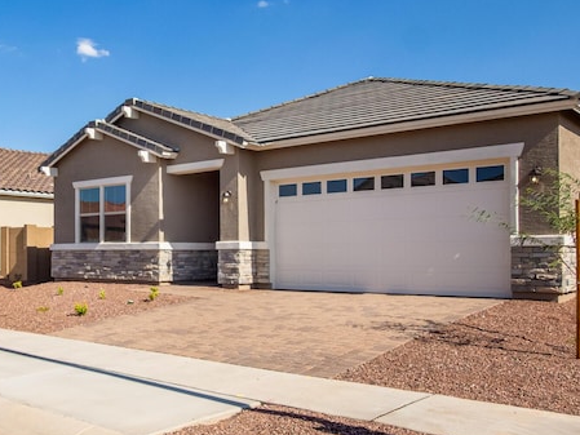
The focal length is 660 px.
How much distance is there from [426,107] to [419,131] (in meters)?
0.79

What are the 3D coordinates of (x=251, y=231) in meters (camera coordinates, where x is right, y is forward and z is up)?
(-0.99, 17.06, -0.36)

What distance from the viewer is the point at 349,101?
18310 mm

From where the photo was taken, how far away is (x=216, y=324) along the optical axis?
11.9 metres

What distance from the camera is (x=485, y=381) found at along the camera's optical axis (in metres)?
7.32

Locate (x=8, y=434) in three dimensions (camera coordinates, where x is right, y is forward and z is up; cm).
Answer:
(-269, 653, -208)

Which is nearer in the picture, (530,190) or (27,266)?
(530,190)

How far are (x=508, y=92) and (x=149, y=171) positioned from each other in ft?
31.7

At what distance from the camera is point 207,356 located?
9.58 metres

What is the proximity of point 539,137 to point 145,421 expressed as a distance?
951 cm

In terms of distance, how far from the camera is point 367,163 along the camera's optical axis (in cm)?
1505

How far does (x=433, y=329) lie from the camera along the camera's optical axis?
10.0 meters

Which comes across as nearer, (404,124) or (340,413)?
(340,413)

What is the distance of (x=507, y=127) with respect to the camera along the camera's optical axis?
13.1 m

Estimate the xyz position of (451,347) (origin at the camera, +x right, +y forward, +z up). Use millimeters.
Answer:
(2200, 8872, -1777)

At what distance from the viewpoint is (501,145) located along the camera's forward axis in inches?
517

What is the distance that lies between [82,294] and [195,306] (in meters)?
4.13

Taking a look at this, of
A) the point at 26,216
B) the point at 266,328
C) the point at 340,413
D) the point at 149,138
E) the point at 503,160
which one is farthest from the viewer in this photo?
the point at 26,216

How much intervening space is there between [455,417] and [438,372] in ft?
5.50

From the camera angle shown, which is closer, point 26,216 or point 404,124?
point 404,124

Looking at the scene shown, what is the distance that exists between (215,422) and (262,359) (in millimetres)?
2755

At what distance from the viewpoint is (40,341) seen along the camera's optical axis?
446 inches

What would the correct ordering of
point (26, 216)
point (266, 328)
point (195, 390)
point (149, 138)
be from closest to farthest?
point (195, 390) < point (266, 328) < point (149, 138) < point (26, 216)
